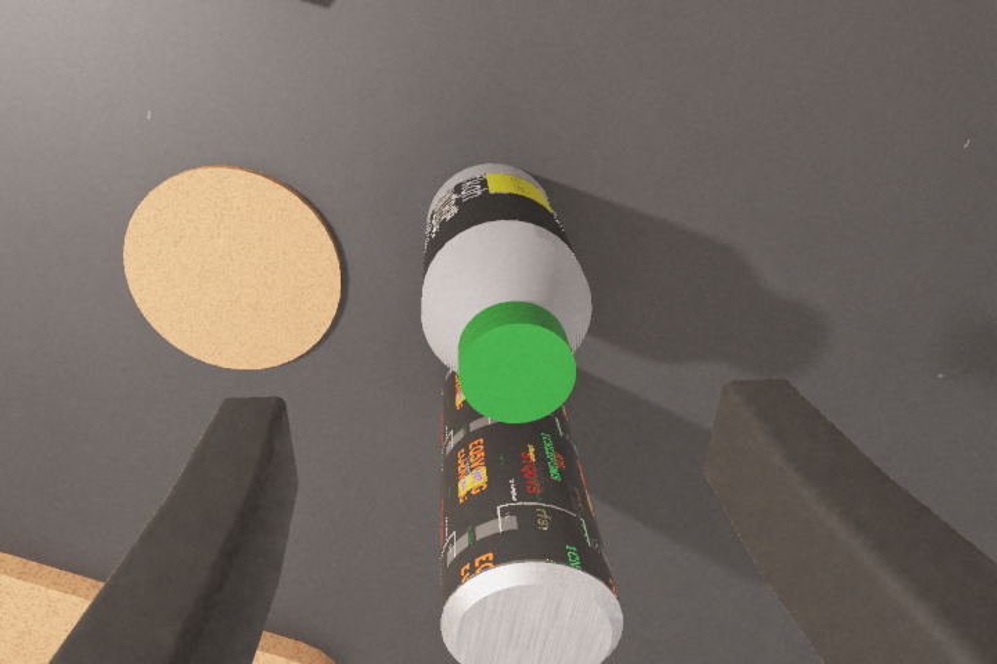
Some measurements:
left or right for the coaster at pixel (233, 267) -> For the coaster, it's left.
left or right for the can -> For the can, it's right.
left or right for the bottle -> For the bottle, it's right.
